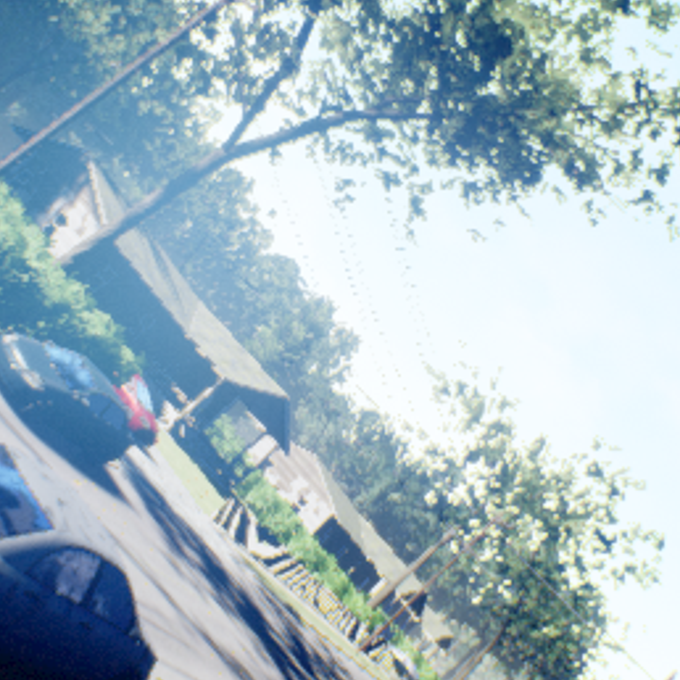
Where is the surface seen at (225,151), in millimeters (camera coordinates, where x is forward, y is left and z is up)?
(25778, 3628, 5950)

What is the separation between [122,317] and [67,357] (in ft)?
92.7

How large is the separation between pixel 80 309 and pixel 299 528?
39837 mm

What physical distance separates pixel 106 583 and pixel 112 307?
3894 cm

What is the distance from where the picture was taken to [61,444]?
788 inches

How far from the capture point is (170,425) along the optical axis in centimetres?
4795

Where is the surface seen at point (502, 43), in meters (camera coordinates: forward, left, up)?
(22.88, -4.43, 8.24)

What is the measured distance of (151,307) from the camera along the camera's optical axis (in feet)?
159

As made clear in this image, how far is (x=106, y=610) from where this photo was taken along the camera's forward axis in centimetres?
918

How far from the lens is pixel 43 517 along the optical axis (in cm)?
813

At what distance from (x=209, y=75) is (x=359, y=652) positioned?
38.5 m

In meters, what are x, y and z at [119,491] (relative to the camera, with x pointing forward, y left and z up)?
(22.16, 5.80, -3.87)

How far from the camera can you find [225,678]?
17.6m

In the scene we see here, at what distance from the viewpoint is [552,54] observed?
26268 millimetres

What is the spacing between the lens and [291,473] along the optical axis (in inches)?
2982

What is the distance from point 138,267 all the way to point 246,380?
9708 millimetres

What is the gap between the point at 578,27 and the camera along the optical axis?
832 inches

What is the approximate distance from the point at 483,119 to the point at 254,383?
2689 cm
